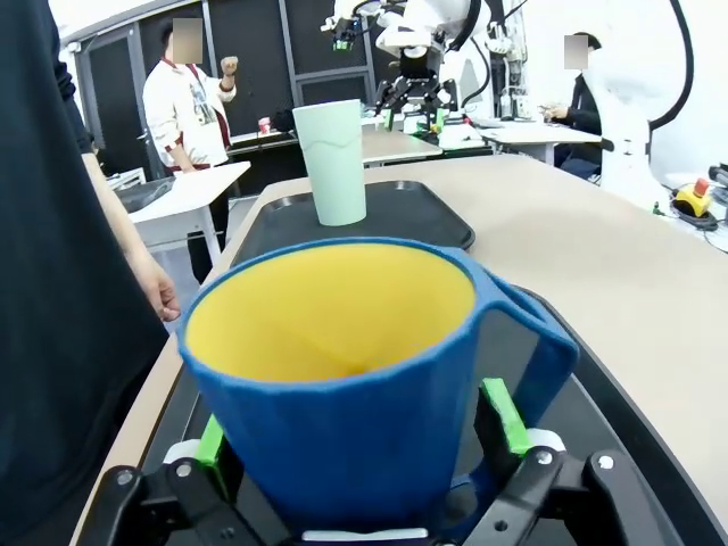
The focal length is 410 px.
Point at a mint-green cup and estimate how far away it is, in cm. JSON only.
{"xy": [330, 125], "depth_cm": 47.4}
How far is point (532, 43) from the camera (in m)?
3.760
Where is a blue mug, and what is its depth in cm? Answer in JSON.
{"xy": [327, 423], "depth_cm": 7.3}
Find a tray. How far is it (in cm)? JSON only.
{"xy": [403, 209], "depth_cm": 56.6}
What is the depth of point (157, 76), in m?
1.729
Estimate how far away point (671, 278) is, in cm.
31.0
